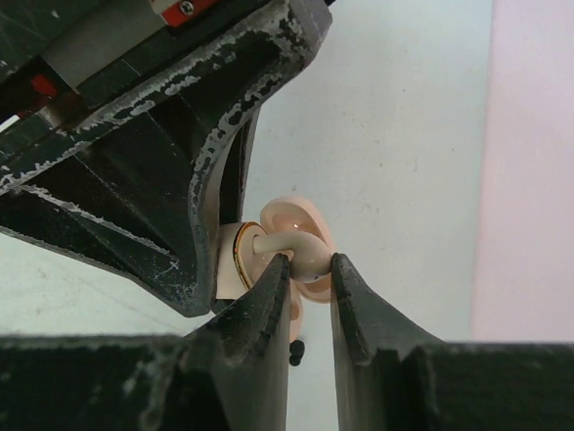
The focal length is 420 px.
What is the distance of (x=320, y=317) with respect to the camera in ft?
1.550

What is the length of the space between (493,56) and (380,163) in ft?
1.005

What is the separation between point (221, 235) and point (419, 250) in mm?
478

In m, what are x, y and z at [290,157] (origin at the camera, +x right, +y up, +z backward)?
(0.005, 0.058, -0.419)

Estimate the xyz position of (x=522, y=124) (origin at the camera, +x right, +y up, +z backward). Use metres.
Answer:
(0.354, 0.136, -0.607)

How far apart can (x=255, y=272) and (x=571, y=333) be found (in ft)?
2.024

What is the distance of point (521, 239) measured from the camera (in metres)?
0.623

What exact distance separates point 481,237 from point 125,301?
0.559m

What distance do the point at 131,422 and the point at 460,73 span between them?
64.8 centimetres

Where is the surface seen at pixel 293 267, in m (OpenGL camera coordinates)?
(0.002, -0.017, -0.140)

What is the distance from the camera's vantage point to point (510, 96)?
61.7 cm

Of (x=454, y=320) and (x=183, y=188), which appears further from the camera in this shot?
(x=454, y=320)

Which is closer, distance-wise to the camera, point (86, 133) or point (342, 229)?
point (86, 133)

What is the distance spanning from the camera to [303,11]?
6.7 centimetres

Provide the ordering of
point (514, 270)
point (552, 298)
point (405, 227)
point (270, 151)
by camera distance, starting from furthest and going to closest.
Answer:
point (514, 270)
point (552, 298)
point (405, 227)
point (270, 151)

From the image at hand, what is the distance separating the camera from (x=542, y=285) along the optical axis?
1.983ft

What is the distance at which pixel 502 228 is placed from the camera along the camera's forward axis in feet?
2.116

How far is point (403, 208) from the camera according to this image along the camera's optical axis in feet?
1.776

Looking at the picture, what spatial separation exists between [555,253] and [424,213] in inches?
8.13

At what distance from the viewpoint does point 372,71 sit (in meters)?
0.475

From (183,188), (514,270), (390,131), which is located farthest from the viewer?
(514,270)

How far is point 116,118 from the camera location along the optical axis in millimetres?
81

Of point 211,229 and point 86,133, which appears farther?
point 211,229
